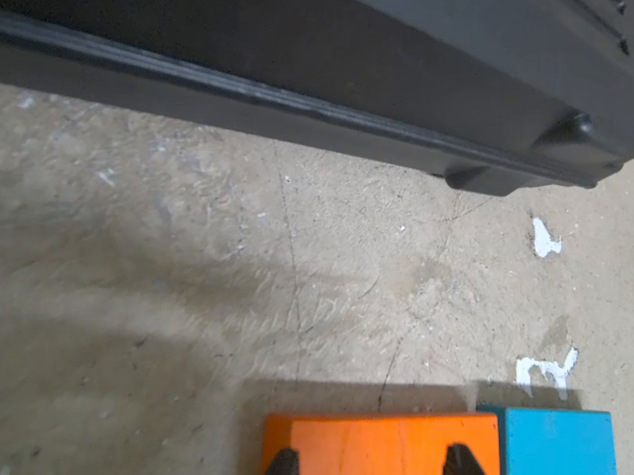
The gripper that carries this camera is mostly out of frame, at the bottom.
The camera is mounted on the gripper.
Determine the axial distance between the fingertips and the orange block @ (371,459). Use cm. 2.1 centimetres
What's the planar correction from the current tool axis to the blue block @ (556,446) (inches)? 3.0 inches to the right, 2.9 inches down
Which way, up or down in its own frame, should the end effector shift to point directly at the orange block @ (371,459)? down
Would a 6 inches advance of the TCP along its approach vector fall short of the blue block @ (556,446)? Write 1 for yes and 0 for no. 0
